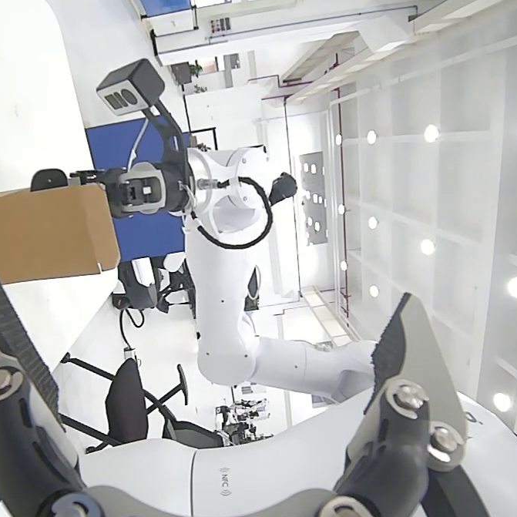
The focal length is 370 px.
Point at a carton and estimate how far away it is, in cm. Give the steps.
Pixel: (21, 240)
Edges: (14, 191), (23, 281)
Apparent size = √((23 − 14)² + (281 − 191)²) = 90 px
True size ≈ 8.5 cm
Depth = focal length × true size ÷ apparent size = 370 × 8.5 ÷ 90 = 34.9 cm
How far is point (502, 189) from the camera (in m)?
4.462
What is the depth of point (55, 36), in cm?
70.4
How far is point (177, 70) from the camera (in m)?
6.465
